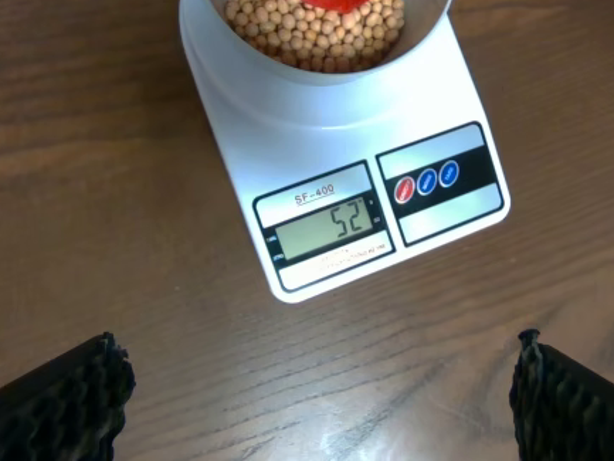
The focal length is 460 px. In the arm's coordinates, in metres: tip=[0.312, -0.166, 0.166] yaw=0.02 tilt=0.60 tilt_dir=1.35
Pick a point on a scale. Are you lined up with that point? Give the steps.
Scale: at (360, 156)
Going straight down, the gripper lands at: (273, 302)
Offset right in the image ≈ 0.045 m
Offset up in the image ≈ 0.082 m
Image right, in the arm's axes = (cos(yaw), sin(yaw)) = (cos(0.02), sin(0.02)) = (1.000, 0.020)
Image up, in the arm's axes = (-sin(yaw), cos(yaw)) = (-0.020, 1.000)
Move = offset right * image right + offset up * image up = 0.045 * (1.000, 0.020) + 0.082 * (-0.020, 1.000) = (0.043, 0.083) m
Target = tip + move = (0.312, -0.166) + (0.043, 0.083) = (0.355, -0.083) m
Length of the move = sqrt(0.043^2 + 0.083^2) = 0.093 m
Lined up (within 0.02 m)? 0.093 >= 0.02, so no
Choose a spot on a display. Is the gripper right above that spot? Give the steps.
Display: at (339, 221)
Going straight down, the gripper lands at: (273, 302)
Offset right in the image ≈ 0.034 m
Offset up in the image ≈ 0.045 m
Image right, in the arm's axes = (cos(yaw), sin(yaw)) = (cos(0.02), sin(0.02)) = (1.000, 0.020)
Image up, in the arm's axes = (-sin(yaw), cos(yaw)) = (-0.020, 1.000)
Move = offset right * image right + offset up * image up = 0.034 * (1.000, 0.020) + 0.045 * (-0.020, 1.000) = (0.033, 0.046) m
Target = tip + move = (0.312, -0.166) + (0.033, 0.046) = (0.345, -0.120) m
Length of the move = sqrt(0.033^2 + 0.046^2) = 0.057 m
Lined up (within 0.02 m)? 0.057 >= 0.02, so no
